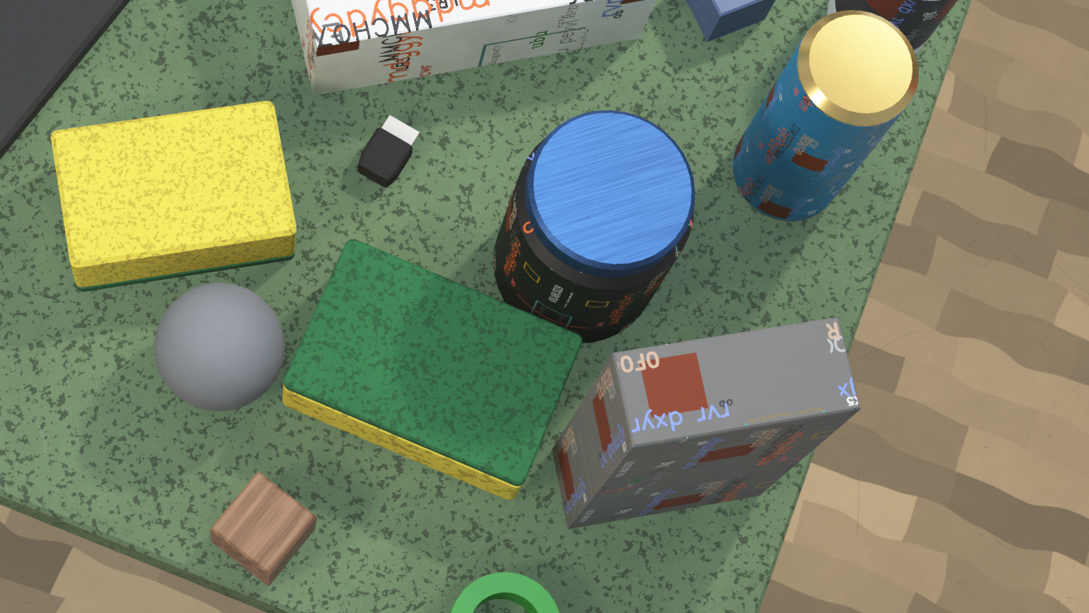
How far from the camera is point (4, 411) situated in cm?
93.9

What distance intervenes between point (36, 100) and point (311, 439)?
201 millimetres

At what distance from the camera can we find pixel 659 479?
877 millimetres

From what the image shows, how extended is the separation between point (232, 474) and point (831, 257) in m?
0.302

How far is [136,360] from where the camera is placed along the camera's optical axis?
953 mm

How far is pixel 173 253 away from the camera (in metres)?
0.932

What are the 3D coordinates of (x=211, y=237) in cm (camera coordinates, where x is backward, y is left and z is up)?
(-93.3, 14.7, 3.0)

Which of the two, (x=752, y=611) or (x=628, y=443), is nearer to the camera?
(x=628, y=443)

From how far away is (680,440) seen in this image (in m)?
0.803

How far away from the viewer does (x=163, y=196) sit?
36.83 inches

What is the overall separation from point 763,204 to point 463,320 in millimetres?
161

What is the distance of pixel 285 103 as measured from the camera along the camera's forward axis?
0.998m

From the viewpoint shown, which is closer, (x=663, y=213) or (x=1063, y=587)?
(x=663, y=213)

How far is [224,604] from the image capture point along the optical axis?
1.672 m

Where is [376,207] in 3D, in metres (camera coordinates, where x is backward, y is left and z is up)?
(-0.989, 0.079, 0.046)

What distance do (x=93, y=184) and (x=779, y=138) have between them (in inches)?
11.98

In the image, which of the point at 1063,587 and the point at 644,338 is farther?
the point at 1063,587
